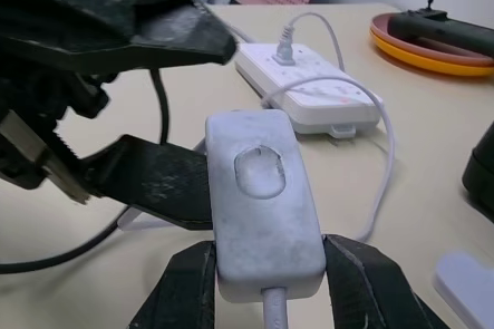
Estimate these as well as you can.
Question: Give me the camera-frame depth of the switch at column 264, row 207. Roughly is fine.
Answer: 10 centimetres.

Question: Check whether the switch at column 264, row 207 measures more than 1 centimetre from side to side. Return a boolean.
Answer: True

